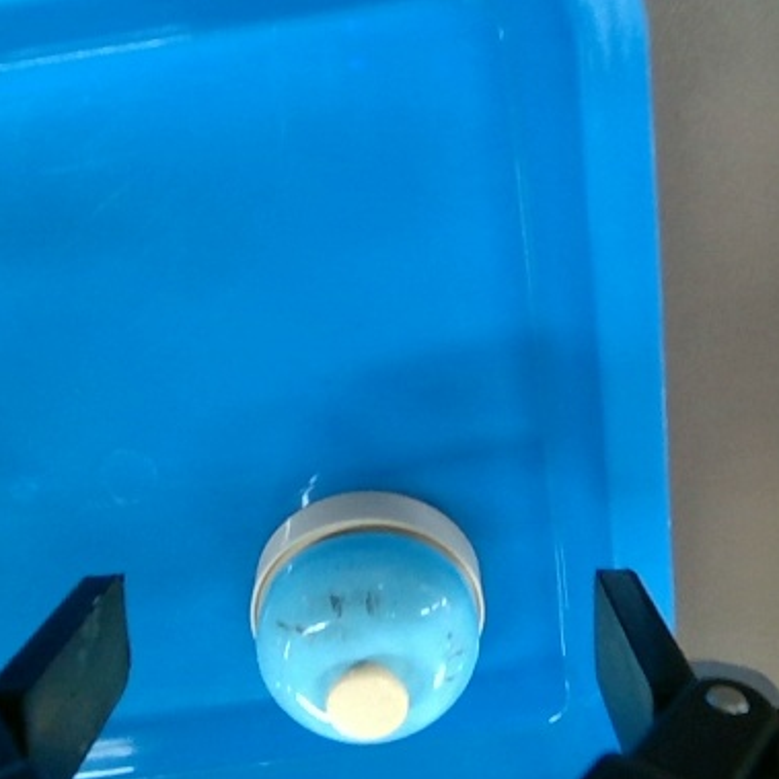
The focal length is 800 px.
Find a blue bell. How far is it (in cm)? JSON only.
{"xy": [368, 617], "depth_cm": 19.0}
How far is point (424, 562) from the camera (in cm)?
19.9
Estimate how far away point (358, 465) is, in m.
0.213
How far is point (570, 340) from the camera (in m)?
0.188
